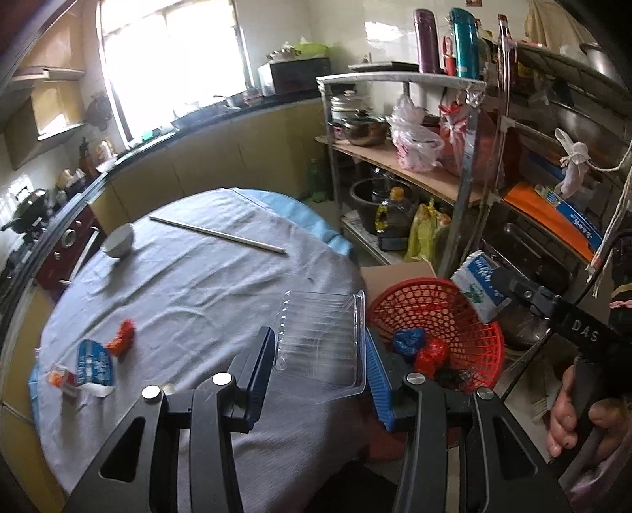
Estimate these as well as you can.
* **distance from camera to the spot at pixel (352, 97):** 105.8 cm.
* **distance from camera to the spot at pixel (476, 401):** 5.9 cm.
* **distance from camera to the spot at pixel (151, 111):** 129.5 cm.
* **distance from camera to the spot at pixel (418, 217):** 73.5 cm.
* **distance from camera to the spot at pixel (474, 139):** 36.3 cm.
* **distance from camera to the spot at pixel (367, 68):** 63.7 cm.
